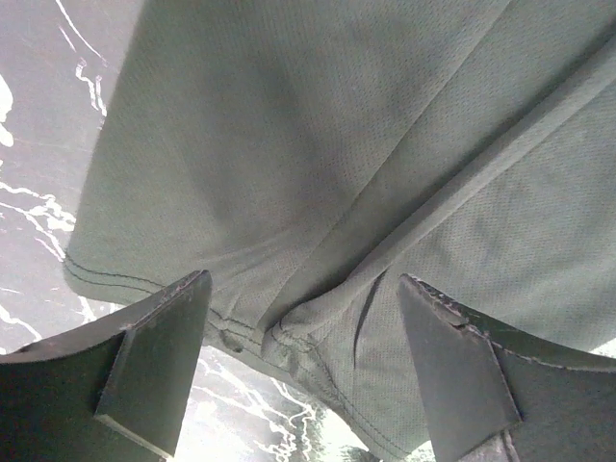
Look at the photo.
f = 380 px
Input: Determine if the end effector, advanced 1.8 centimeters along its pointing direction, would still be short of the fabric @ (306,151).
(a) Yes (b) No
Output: a
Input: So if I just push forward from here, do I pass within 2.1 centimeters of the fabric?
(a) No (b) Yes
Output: a
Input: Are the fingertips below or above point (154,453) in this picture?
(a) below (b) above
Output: b
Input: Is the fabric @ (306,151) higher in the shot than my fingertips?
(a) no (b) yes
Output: b
